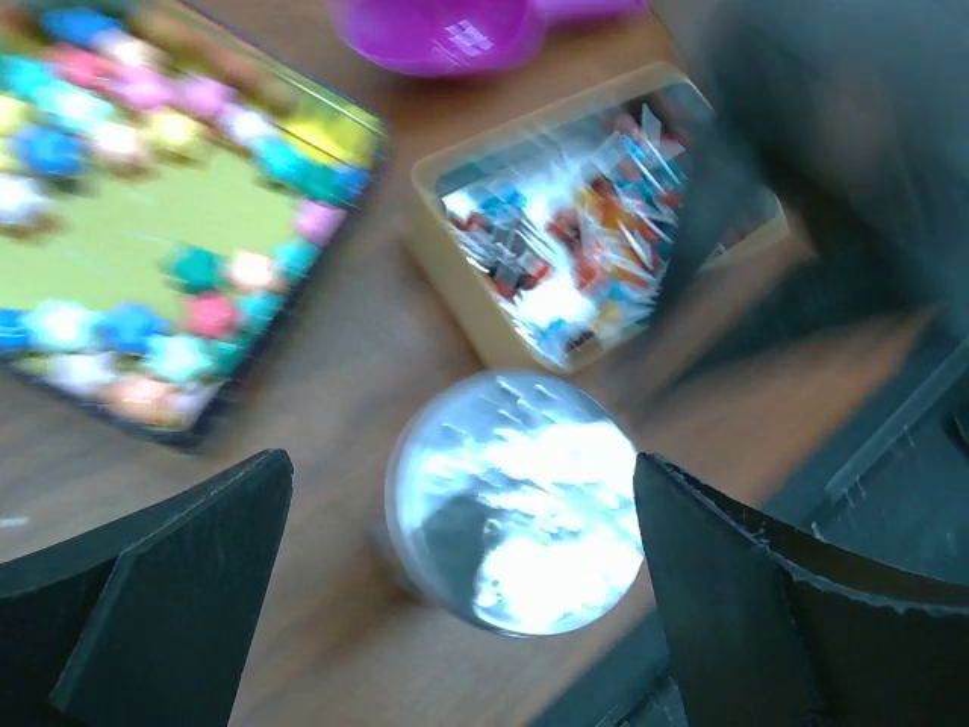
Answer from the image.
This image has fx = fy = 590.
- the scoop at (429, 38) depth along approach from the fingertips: 28.3 centimeters
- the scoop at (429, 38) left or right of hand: Left
